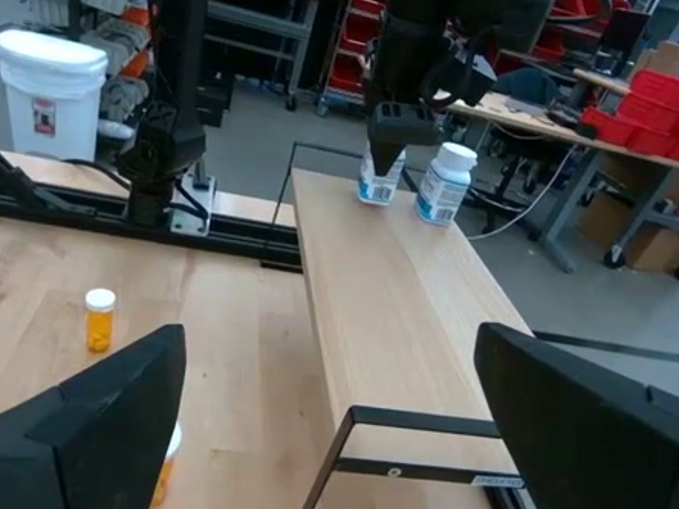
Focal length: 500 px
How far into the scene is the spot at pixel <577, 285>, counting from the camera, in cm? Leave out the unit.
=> 303.4
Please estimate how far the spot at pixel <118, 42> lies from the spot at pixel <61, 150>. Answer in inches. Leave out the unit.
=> 27.2
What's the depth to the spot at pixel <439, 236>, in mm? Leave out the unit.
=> 553
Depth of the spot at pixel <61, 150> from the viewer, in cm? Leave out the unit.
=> 220.9
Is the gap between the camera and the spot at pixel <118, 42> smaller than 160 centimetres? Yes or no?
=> No
